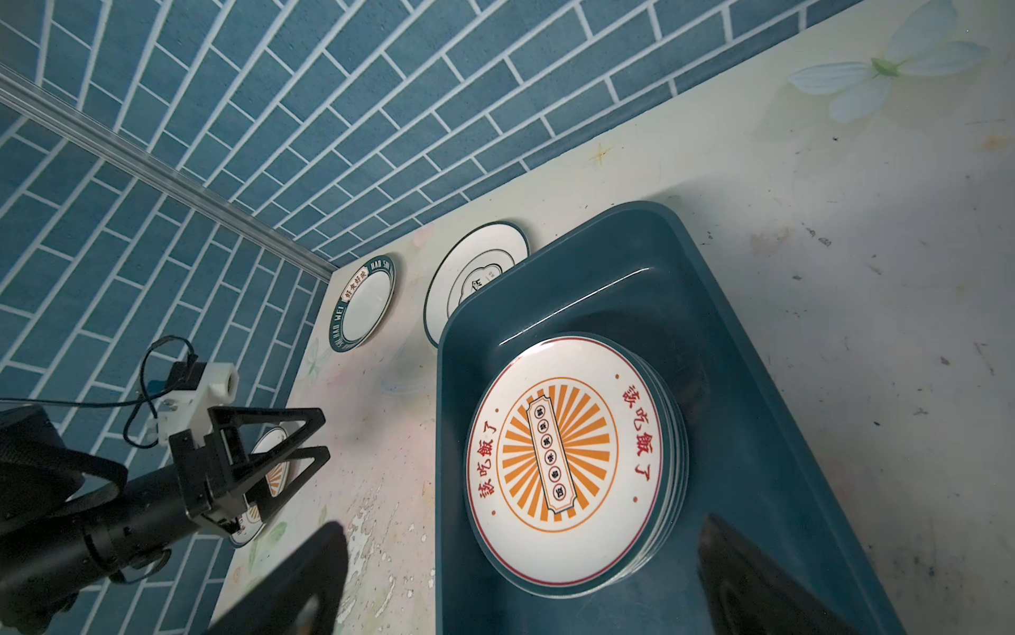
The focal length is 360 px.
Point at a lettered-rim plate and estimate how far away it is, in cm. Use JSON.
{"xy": [362, 302], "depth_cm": 66.7}
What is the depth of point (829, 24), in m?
0.342
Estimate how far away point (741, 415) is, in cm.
25.5
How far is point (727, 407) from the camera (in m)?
0.264
